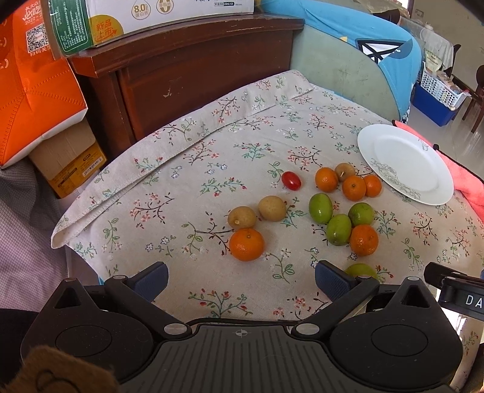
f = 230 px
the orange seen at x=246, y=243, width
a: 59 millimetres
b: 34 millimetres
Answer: b
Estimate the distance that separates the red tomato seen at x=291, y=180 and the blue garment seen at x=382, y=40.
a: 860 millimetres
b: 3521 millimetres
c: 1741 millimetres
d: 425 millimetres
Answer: d
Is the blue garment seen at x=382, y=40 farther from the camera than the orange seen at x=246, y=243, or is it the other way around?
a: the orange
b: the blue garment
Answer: b
